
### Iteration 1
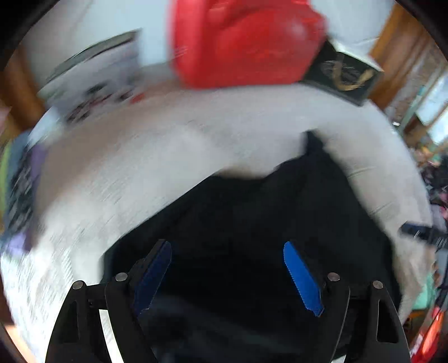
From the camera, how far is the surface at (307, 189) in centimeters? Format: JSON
{"estimate_cm": 24.0}

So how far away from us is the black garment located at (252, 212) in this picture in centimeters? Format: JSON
{"estimate_cm": 22.4}

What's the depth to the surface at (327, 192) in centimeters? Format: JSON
{"estimate_cm": 24.5}

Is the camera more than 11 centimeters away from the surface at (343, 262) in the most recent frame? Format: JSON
{"estimate": true}

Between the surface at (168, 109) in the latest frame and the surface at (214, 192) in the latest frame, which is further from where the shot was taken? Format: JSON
{"estimate": "surface at (168, 109) in the latest frame"}


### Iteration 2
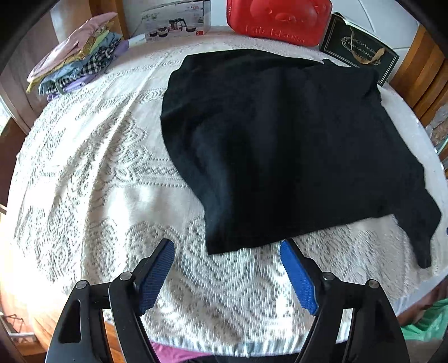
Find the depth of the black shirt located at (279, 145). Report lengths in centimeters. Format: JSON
{"estimate_cm": 16.5}

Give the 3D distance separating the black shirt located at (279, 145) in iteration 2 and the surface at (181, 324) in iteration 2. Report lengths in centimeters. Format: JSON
{"estimate_cm": 19.4}

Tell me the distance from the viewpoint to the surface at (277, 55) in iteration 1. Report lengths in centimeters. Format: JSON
{"estimate_cm": 23.3}

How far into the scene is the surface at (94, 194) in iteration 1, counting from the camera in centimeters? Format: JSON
{"estimate_cm": 21.0}

